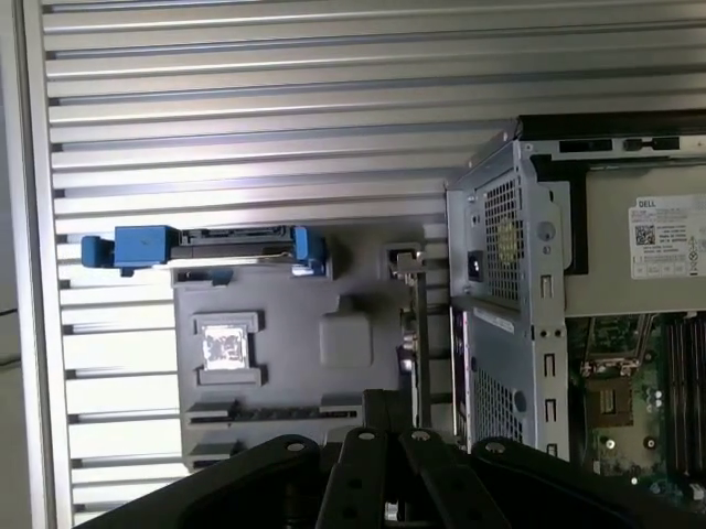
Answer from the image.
[request] What is the distance between the camera and the spot at pixel (595, 425), in cm? Tell me briefly.
[reply] Close to 37.1 cm.
[request] How long would a straight line from the spot at pixel (119, 125) to the spot at pixel (276, 395) be, in cm? Tell me briefly.
[reply] About 27.1 cm, straight-line.
[request] Does the spot at pixel (462, 493) or the spot at pixel (276, 395) sit farther from the camera? Tell me briefly.
[reply] The spot at pixel (276, 395).
[request] Camera-to-spot at pixel (353, 126) range, in cm? Tell me briefly.
[reply] Roughly 37.7 cm from the viewpoint.
[request] Tell me how far into the scene the spot at pixel (356, 399) sits, measured from the camera. Answer in cm. Tell me briefly.
[reply] The depth is 36.2 cm.
[request] Please report the distance between the lens and the spot at pixel (119, 125). Answer in cm. Tell me briefly.
[reply] Looks like 37.6 cm.
[request] In three-dimensional space, how far apart are the spot at pixel (462, 493) and the spot at pixel (94, 116), in cm? Tell me briefly.
[reply] 42.1 cm
[request] how far apart the spot at pixel (353, 126) and the spot at pixel (595, 425)
Answer in cm. Tell me briefly.
[reply] roughly 33.2 cm
